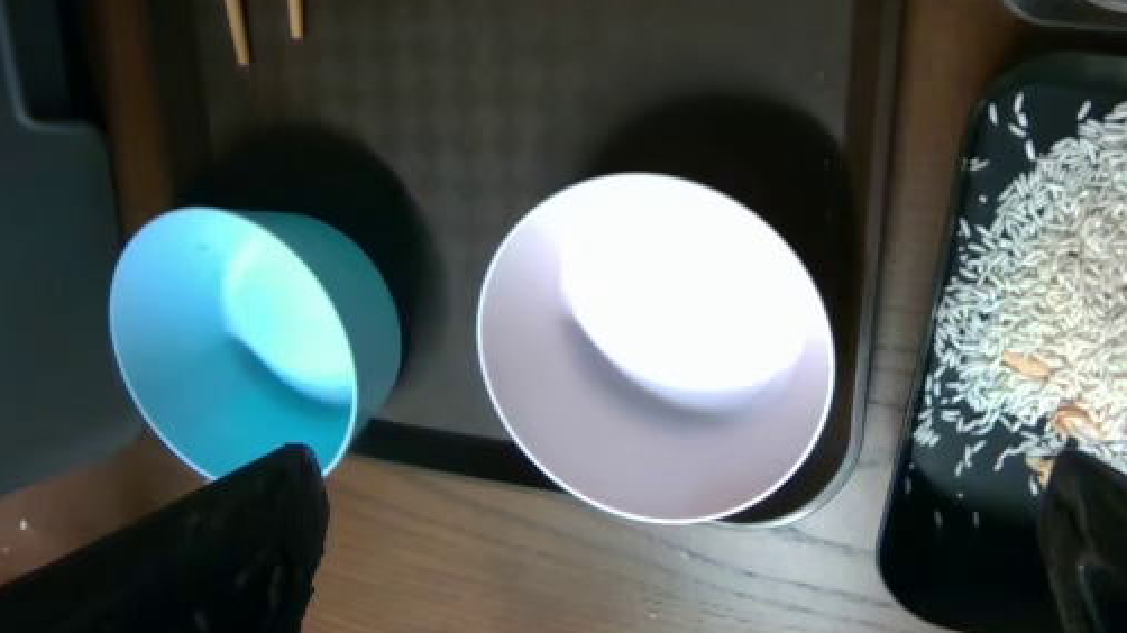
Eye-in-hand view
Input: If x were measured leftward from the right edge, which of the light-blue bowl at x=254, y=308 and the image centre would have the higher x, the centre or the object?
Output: The object.
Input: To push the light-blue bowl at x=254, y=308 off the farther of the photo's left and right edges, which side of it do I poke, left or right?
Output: Left.
